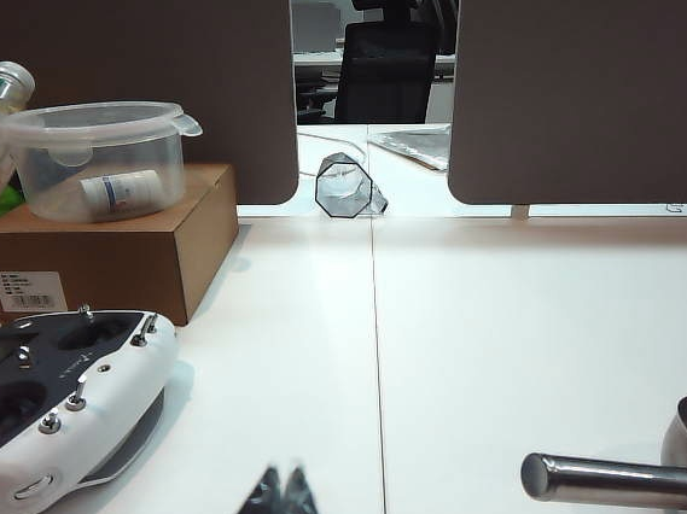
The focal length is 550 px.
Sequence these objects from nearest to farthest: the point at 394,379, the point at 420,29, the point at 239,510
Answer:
the point at 239,510 → the point at 394,379 → the point at 420,29

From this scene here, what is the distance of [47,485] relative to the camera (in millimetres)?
278

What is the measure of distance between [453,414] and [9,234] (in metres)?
0.39

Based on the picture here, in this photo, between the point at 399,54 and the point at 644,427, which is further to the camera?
the point at 399,54

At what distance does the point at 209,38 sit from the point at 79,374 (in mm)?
434

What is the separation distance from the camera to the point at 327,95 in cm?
257.7

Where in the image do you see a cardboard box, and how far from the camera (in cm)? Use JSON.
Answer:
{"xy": [112, 239], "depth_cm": 46.6}

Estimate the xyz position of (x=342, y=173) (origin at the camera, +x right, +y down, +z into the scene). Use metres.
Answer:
(-0.002, -0.112, 0.735)

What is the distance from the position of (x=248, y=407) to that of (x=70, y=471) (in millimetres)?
128

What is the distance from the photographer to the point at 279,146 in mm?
685

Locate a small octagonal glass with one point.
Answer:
(347, 186)

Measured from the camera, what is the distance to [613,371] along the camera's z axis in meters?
0.43

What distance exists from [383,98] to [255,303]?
1.94 m

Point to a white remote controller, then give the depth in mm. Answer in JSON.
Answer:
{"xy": [45, 397], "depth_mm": 316}

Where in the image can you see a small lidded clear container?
(93, 156)

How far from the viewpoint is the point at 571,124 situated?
2.238 feet

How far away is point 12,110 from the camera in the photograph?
525 millimetres

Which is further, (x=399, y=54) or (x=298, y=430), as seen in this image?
(x=399, y=54)

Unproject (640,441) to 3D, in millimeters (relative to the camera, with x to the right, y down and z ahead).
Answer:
(194, 120, 359)

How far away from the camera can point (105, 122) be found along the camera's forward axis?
51.8 cm

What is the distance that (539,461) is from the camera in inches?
8.93
